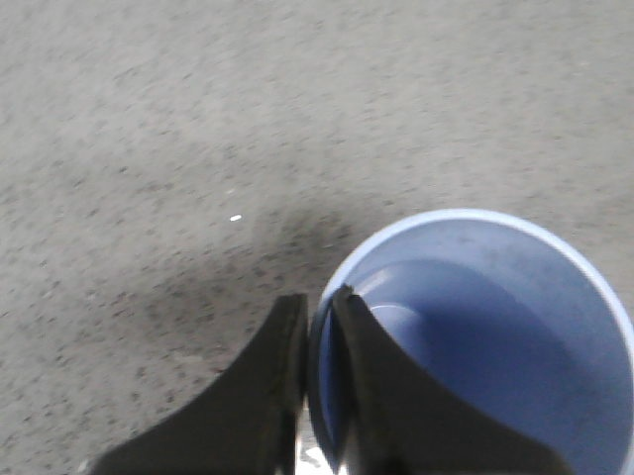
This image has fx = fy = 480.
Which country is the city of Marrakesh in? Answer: Marrakesh is in Morocco.
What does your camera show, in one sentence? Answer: It shows a blue cup at the gripper's dark fingers, above a greyish surface with a pattern of light speckles.
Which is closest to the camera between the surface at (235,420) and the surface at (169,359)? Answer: the surface at (235,420)
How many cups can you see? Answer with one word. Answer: One
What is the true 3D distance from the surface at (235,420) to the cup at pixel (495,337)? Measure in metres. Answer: about 0.118 meters
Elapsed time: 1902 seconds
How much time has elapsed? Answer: 1902 seconds
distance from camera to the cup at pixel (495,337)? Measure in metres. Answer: about 0.161 meters
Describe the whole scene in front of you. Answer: A blue cup with a pale rim fills the lower right of the view, with dark gripper fingers at its near edge. Beneath it is a grey-brown surface covered with rows of small, light speckled marks. Nothing else stands out on the surface.
